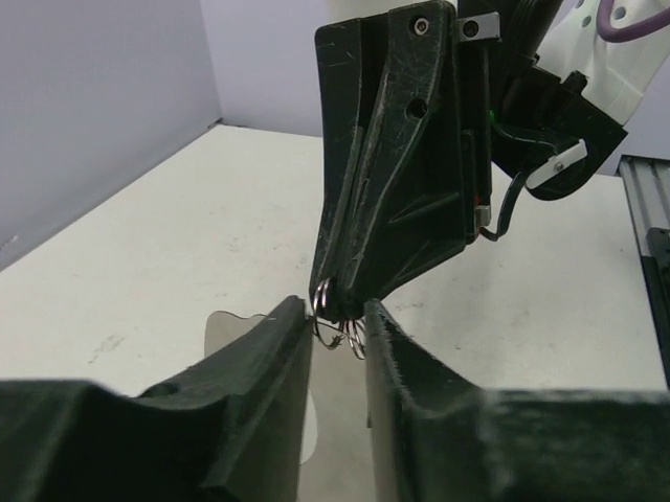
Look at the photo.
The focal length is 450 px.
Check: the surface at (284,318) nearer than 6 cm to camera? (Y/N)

N.

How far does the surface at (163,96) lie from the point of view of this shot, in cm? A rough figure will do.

79

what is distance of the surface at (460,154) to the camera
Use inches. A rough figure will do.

7

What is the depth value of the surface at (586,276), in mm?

488

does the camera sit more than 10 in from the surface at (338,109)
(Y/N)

N.

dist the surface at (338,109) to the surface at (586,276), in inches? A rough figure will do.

17

